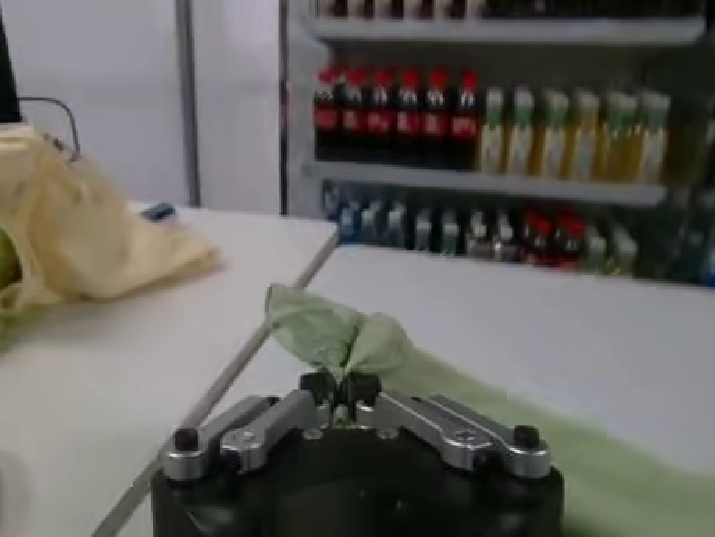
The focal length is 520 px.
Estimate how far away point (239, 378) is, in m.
0.373
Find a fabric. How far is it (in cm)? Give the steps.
Pixel: (94, 252)
Edge pixels: (42, 135), (94, 297)
Apparent size = sqrt((94 - 42)^2 + (297 - 135)^2) = 170 px
Real size: about 15.3 cm
Distance = focal length * real size / apparent size = 520 * 15.3 / 170 = 46.8 cm
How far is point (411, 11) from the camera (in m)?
1.259
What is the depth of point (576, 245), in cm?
128.9
